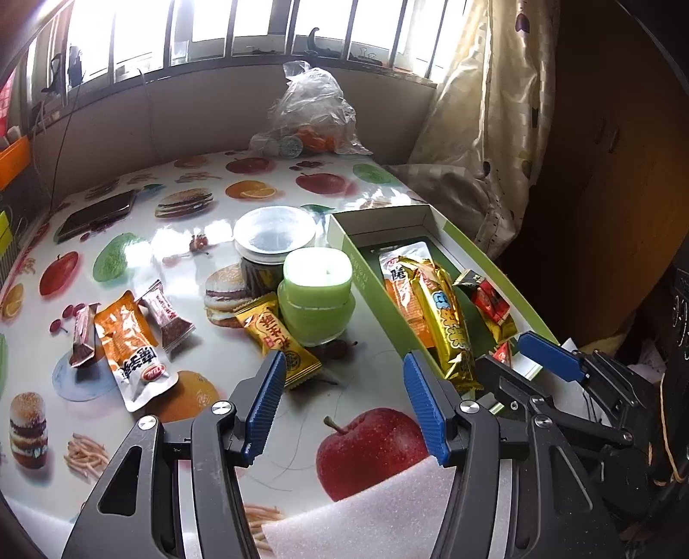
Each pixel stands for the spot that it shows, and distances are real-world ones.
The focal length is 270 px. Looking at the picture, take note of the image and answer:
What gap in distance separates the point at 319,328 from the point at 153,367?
13.8 cm

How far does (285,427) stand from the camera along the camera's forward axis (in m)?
0.16

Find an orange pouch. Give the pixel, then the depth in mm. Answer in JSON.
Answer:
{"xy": [128, 344], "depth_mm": 166}

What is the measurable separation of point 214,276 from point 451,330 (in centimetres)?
22.0

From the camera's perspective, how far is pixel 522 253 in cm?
78.8

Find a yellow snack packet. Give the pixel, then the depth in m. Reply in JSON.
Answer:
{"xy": [275, 336], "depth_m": 0.188}

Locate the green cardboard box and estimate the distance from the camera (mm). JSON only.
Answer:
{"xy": [370, 275], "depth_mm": 225}

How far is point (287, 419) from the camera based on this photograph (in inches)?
6.55

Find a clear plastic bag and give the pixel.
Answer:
(310, 115)

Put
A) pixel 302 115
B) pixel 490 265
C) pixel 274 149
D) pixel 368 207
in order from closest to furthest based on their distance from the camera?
pixel 490 265, pixel 368 207, pixel 302 115, pixel 274 149

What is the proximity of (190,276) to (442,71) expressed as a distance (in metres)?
0.83

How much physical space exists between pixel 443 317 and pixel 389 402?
2.98 inches

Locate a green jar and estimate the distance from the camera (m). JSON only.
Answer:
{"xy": [316, 296], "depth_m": 0.169}

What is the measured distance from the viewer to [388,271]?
0.891 ft

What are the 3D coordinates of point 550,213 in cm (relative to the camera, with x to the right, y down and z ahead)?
(69.5, -25.5, 65.6)

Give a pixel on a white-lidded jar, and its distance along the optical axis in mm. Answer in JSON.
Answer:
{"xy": [273, 234], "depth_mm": 204}

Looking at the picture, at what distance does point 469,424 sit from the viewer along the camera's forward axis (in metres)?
0.07

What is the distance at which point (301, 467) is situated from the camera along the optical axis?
0.475 ft

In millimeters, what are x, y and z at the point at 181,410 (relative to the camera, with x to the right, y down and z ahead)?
(-117, 88, 152)

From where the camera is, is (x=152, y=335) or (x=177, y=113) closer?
(x=152, y=335)

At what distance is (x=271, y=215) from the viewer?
0.22m

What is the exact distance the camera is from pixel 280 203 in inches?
13.68

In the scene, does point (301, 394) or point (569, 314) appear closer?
point (301, 394)
